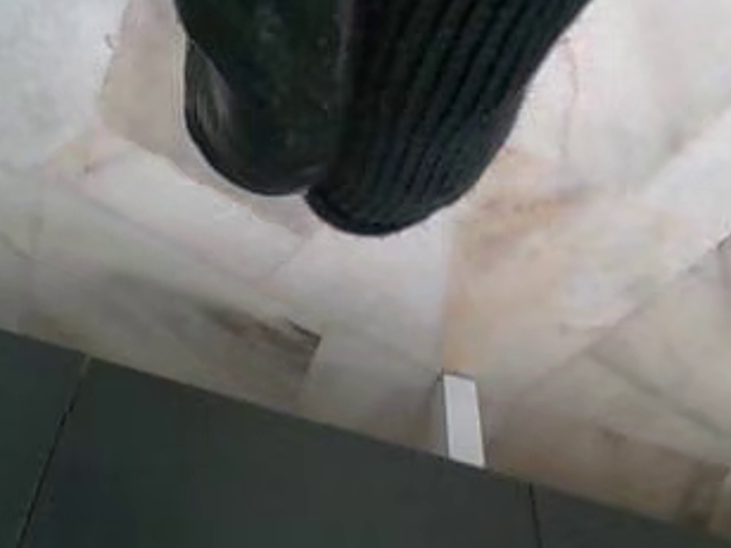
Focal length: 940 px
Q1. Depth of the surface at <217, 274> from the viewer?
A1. 90.8 centimetres

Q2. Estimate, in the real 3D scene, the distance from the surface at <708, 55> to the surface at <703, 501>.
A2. 56.3 centimetres

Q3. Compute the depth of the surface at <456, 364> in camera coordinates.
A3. 97.8 centimetres

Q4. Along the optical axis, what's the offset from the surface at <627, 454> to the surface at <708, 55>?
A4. -29.0 centimetres

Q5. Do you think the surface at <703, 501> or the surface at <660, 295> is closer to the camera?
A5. the surface at <660, 295>

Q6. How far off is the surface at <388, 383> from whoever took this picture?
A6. 99.5 centimetres

